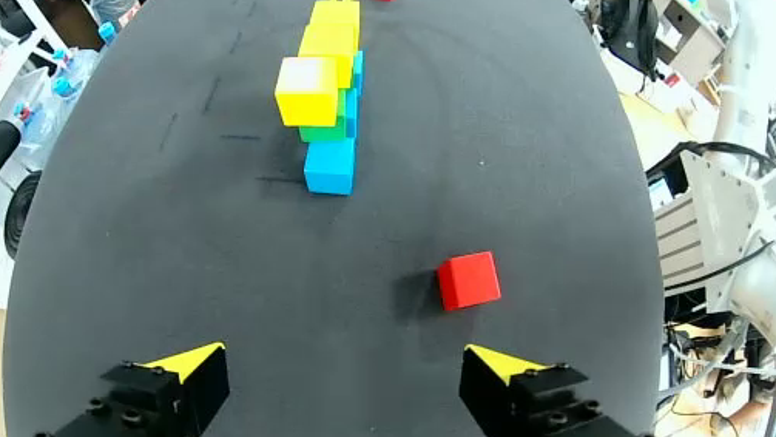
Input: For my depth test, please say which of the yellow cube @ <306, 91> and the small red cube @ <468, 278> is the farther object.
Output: the small red cube
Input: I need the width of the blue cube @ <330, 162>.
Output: approx. 32 millimeters
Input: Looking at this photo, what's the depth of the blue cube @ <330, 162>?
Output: approx. 208 millimeters
